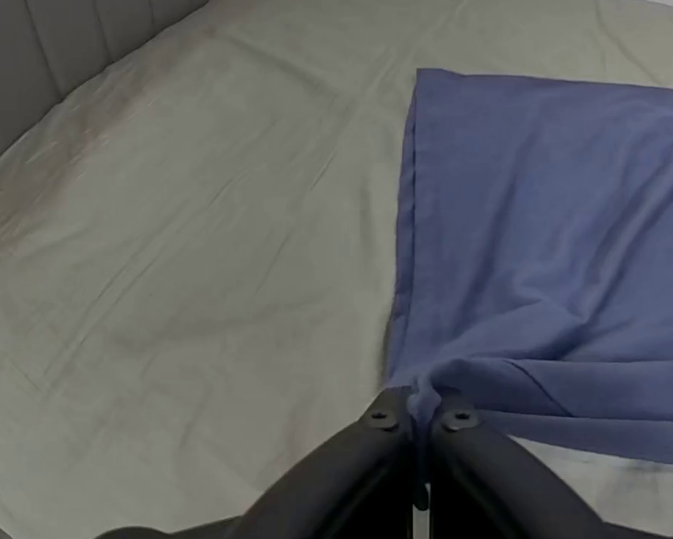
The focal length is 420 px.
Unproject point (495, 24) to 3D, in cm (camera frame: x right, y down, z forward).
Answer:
(24.6, -39.7, 55.6)

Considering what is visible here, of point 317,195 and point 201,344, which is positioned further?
point 317,195

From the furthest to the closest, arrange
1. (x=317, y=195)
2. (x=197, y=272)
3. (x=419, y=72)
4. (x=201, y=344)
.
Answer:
1. (x=419, y=72)
2. (x=317, y=195)
3. (x=197, y=272)
4. (x=201, y=344)

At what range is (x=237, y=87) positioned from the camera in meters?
0.491

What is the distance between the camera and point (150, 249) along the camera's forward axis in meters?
0.328

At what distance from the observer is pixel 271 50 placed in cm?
55.7

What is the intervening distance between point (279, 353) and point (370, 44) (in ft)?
1.527

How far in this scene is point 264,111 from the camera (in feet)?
1.440

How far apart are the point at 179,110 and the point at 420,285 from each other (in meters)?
0.386

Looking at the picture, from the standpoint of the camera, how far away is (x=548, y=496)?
2.40 inches

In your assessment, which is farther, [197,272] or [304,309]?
[197,272]

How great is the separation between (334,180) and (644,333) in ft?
0.865

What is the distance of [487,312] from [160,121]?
1.420 feet

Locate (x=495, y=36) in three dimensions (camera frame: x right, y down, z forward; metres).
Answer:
(0.227, -0.346, 0.518)

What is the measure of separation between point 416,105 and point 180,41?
0.522 m

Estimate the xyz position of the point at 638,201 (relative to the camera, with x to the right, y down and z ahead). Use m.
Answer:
(0.246, -0.050, 0.275)

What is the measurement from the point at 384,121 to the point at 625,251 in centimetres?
26.0

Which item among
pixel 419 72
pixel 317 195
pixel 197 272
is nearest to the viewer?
pixel 197 272

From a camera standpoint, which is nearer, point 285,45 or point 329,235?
point 329,235

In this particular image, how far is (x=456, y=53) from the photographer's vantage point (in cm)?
48.9

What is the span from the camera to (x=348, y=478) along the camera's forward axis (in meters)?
0.075

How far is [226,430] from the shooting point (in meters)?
0.226

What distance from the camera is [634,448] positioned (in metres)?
0.171
